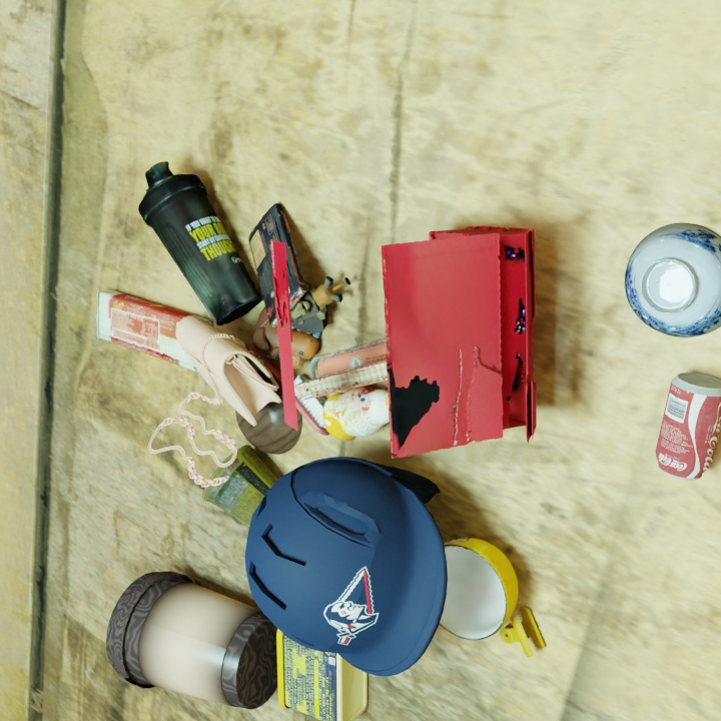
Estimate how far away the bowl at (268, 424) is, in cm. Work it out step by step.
Edges: (236, 420), (301, 420)
True size parallel to the image plane ≈ 9.0 cm
Apparent size = 301 - 236 = 65 px
Focal length ≈ 920 px
Depth = focal length * true size / apparent size = 920 * 9.0 / 65 = 127.4 cm
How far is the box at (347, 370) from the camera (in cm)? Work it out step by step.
Edges: (295, 380), (386, 363)
True size parallel to the image plane ≈ 11.5 cm
Apparent size = sqrt((386 - 295)^2 + (380 - 363)^2) = 93 px
Depth = focal length * true size / apparent size = 920 * 11.5 / 93 = 113.8 cm
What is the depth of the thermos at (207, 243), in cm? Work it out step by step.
Edges: (149, 168), (249, 310)
True size parallel to the image plane ≈ 23.6 cm
Apparent size = sqrt((249 - 149)^2 + (310 - 168)^2) = 174 px
Depth = focal length * true size / apparent size = 920 * 23.6 / 174 = 124.8 cm
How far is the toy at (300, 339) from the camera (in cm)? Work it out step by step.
Edges: (256, 321), (315, 356)
True size parallel to the image plane ≈ 9.0 cm
Apparent size = sqrt((315 - 256)^2 + (356 - 321)^2) = 69 px
Depth = focal length * true size / apparent size = 920 * 9.0 / 69 = 120.0 cm
